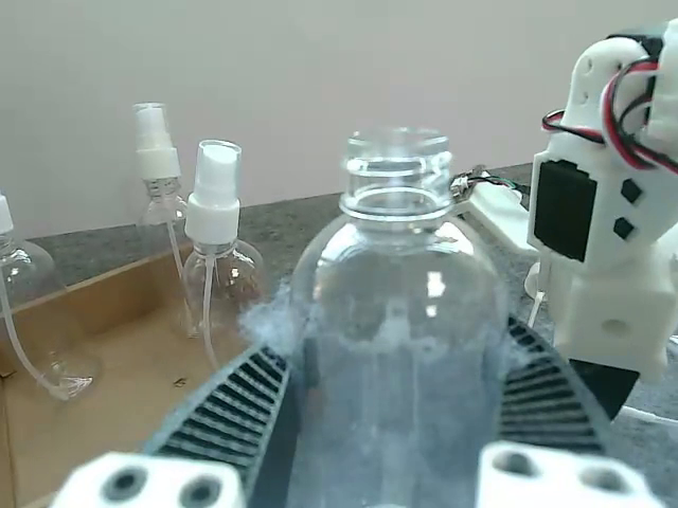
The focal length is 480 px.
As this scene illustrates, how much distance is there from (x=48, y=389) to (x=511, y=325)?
0.914 feet

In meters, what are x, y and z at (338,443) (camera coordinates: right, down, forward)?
(0.000, 0.043, 0.109)

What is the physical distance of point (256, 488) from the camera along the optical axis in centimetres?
8.4

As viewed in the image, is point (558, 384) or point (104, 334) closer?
point (558, 384)

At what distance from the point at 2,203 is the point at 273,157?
239 millimetres

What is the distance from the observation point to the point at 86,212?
433 millimetres

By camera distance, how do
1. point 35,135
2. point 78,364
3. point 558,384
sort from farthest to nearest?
point 35,135, point 78,364, point 558,384

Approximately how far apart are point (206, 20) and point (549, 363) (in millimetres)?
365

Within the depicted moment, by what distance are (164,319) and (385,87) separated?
266mm

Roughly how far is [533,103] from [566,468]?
17.57 inches

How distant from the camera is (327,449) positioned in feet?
0.362

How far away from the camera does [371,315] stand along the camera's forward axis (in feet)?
0.339

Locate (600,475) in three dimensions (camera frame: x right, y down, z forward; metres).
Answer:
(0.040, 0.034, 0.073)

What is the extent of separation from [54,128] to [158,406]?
10.15 inches

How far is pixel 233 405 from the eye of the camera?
0.097 meters

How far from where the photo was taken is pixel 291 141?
0.431m

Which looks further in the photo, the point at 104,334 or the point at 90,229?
the point at 90,229

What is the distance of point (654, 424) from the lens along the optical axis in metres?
0.236

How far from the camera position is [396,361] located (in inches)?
4.00

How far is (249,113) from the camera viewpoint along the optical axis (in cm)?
41.1

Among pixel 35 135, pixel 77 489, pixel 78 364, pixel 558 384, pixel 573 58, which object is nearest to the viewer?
pixel 77 489

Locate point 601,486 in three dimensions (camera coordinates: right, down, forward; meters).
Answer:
(0.039, 0.035, 0.072)

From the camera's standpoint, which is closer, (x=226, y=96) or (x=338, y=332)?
(x=338, y=332)
